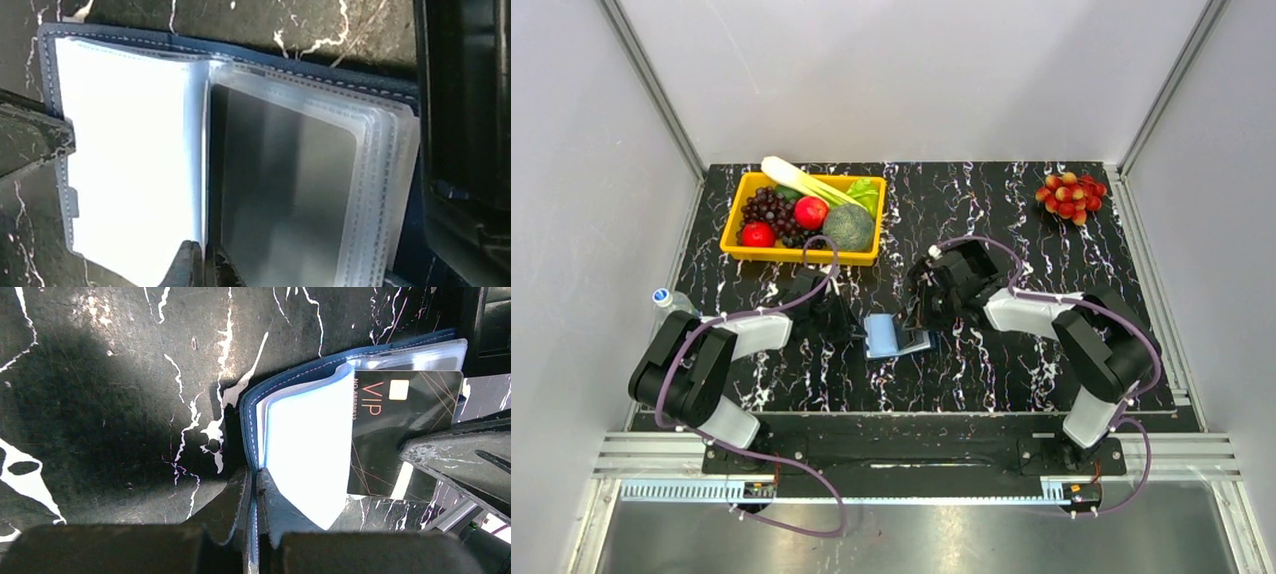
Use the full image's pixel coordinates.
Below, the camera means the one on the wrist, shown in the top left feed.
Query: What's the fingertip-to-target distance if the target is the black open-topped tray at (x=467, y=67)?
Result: 3 in.
